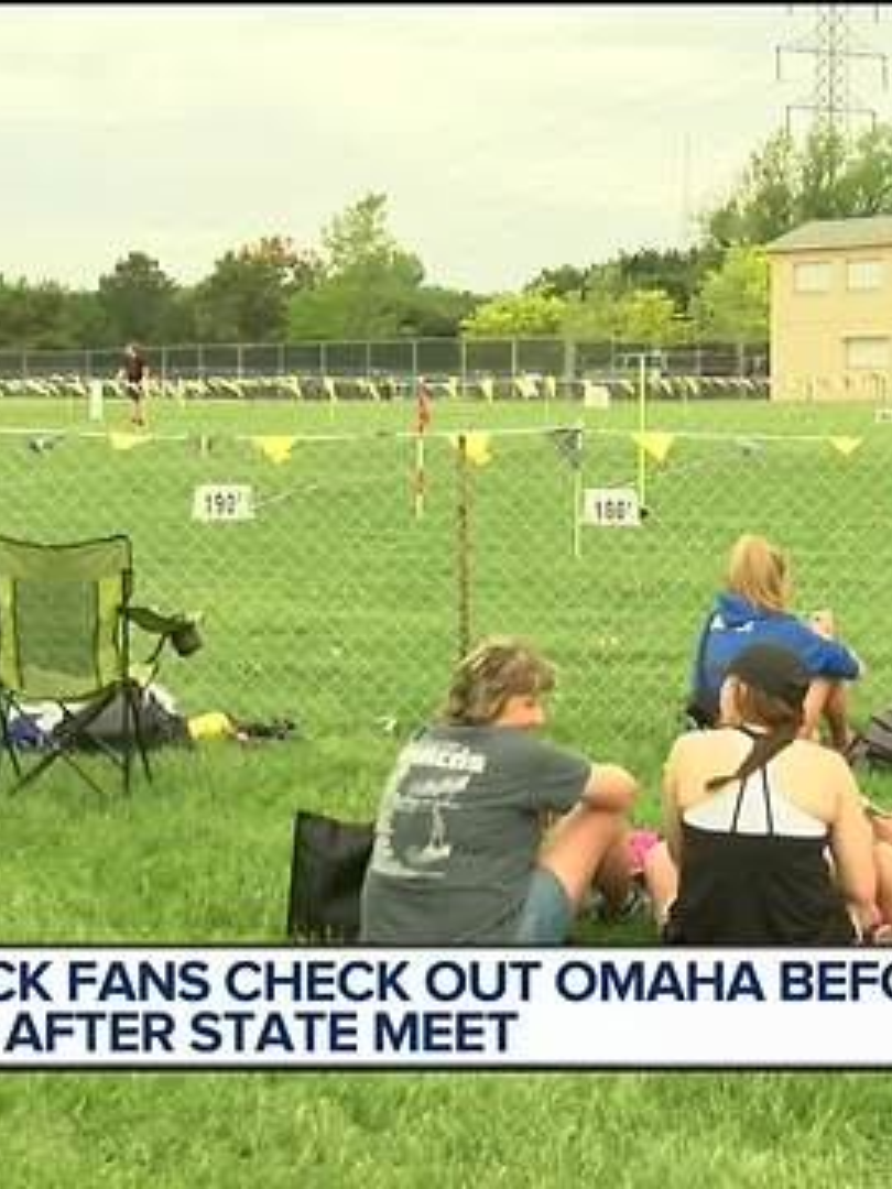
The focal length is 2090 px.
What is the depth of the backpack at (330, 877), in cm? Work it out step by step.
Opposite edges: (335, 817), (322, 944)
Actual span ≈ 35.7 cm
Span in pixels = √((335 − 322)² + (944 − 817)²) = 128 px
Distance from the camera = focal length × actual span / span in pixels = 2090 × 35.7 / 128 = 582.9 cm
